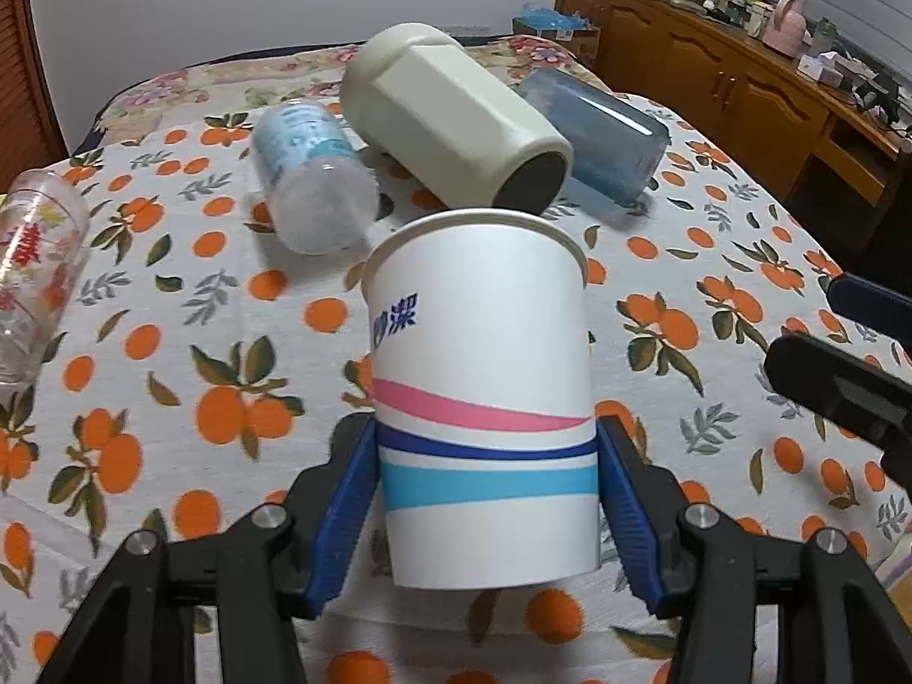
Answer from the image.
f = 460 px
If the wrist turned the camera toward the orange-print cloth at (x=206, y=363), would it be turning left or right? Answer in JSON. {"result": "left"}
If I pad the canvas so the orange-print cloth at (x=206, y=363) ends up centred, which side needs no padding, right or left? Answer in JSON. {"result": "right"}
